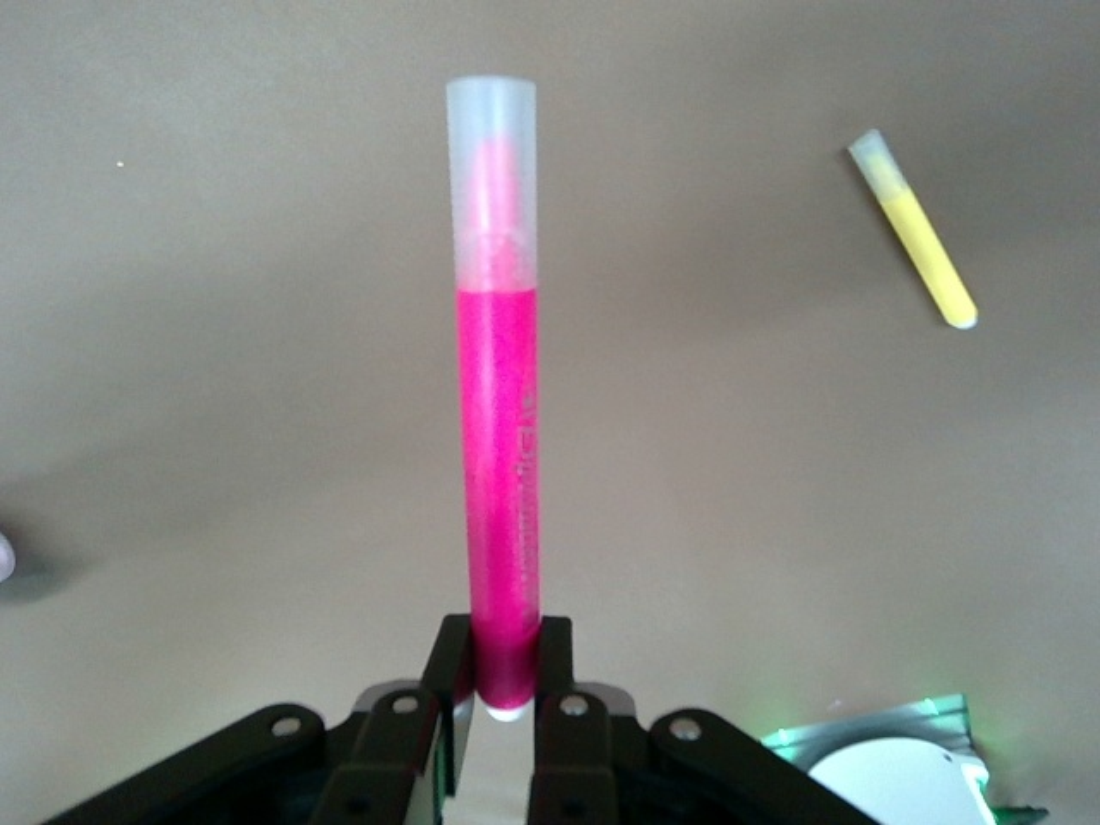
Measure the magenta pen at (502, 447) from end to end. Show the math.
True size ≈ 13.1 cm
Edge pixels: (490, 79), (511, 718)
Apparent size = √((511 − 490)² + (718 − 79)²) = 639 px
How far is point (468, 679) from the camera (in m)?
0.145
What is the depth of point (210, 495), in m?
0.465
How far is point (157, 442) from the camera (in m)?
0.443
